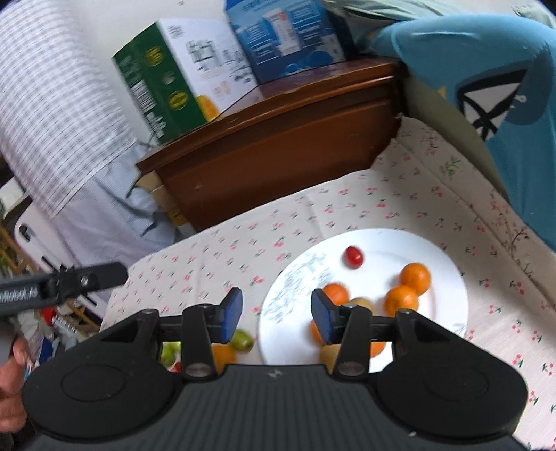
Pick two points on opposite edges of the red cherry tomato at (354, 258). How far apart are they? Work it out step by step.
Physical span ~ 2.4 cm
Edges: (344, 250), (362, 264)
Apparent span = sqrt((362 - 344)**2 + (264 - 250)**2) = 23 px
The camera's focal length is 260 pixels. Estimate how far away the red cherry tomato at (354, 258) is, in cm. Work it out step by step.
Distance = focal length * physical span / apparent span = 260 * 2.4 / 23 = 27.1 cm
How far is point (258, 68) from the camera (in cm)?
54.8
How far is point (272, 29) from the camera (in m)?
0.449
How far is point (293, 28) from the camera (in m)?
0.430
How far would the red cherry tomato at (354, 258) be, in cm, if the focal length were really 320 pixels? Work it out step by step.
Distance = focal length * physical span / apparent span = 320 * 2.4 / 23 = 33.4 cm
